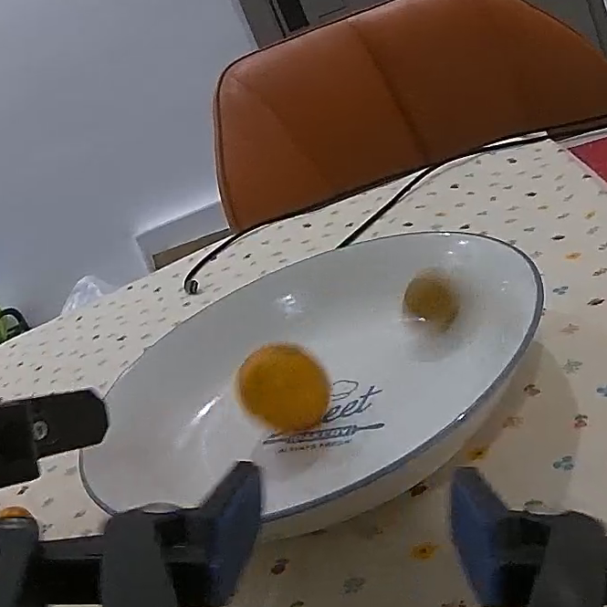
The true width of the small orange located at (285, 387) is 4.0 centimeters.
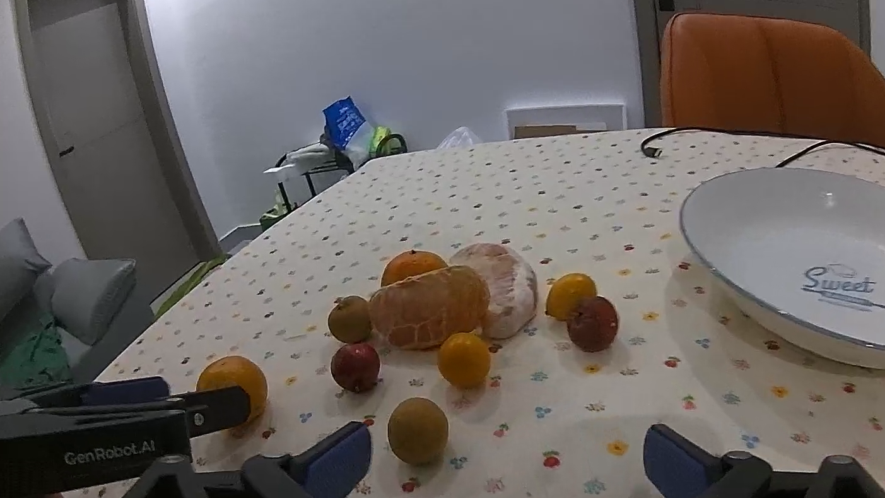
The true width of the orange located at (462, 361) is 2.4 centimeters.
